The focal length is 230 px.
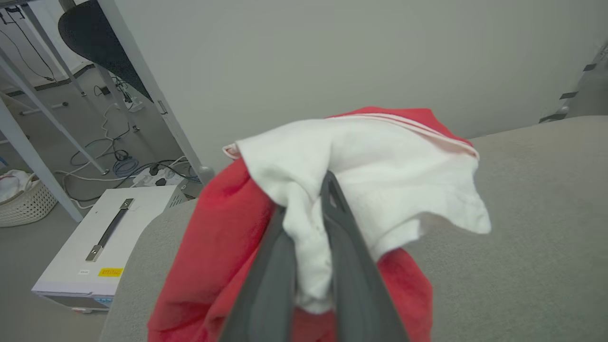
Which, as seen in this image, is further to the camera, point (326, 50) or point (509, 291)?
point (326, 50)

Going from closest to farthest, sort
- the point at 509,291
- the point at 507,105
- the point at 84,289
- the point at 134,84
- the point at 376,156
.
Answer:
the point at 376,156 → the point at 509,291 → the point at 84,289 → the point at 507,105 → the point at 134,84

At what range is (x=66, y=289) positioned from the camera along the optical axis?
520mm

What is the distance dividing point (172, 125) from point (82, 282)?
43.0 cm

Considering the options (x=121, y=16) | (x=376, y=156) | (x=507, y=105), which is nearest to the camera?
(x=376, y=156)

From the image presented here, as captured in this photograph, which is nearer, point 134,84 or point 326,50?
point 326,50

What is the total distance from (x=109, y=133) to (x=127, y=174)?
546 millimetres

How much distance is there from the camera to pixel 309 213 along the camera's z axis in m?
0.080

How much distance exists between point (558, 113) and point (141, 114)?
210.1cm

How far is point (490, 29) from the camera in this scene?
526 millimetres

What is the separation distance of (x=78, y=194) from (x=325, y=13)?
4.226 feet

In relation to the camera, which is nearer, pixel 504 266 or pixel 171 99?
pixel 504 266

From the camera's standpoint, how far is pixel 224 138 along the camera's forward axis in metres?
0.621

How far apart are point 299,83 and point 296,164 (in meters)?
0.493

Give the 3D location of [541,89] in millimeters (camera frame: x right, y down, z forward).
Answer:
(715, -222, 665)

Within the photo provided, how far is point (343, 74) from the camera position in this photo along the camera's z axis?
54.7cm

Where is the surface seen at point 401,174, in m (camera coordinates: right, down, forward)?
(0.047, 0.005, 0.111)

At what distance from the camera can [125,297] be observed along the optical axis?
12.67 inches

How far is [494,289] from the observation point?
26.0cm

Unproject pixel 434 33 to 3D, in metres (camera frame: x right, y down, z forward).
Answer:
(0.295, -0.293, 0.513)

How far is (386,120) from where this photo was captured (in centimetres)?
13.0

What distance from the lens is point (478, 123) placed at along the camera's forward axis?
719mm

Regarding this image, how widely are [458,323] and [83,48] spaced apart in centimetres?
136.8
